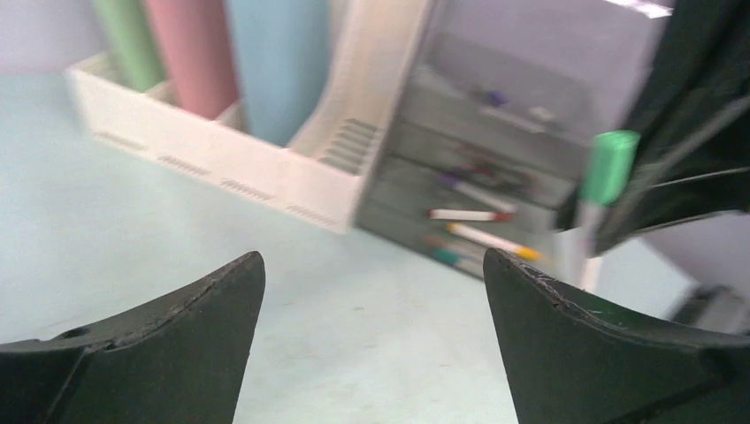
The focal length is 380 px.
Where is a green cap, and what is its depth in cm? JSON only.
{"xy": [613, 150], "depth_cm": 14.8}
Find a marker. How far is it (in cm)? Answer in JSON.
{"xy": [462, 230], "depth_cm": 48.9}
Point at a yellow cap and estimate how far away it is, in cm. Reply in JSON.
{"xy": [535, 255], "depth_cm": 50.4}
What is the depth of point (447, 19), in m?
0.520
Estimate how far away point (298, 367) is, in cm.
33.2
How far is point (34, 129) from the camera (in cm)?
43.7
